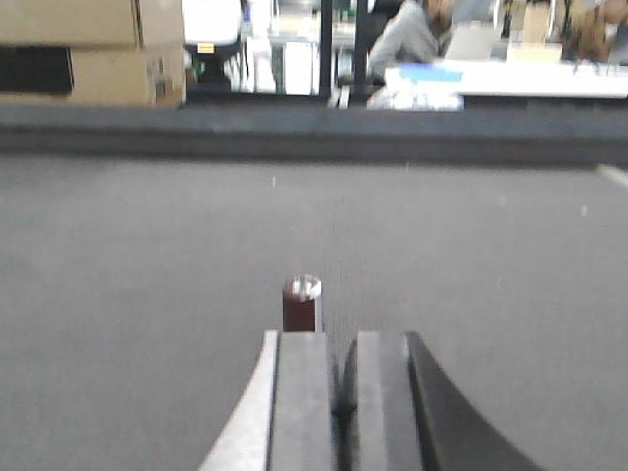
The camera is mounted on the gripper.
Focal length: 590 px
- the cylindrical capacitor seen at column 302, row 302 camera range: 42.1 centimetres
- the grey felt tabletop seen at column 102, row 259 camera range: 58.3 centimetres
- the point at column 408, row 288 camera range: 52.1 centimetres
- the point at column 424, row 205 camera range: 72.0 centimetres
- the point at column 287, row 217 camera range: 68.5 centimetres
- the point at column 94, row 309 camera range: 49.1 centimetres
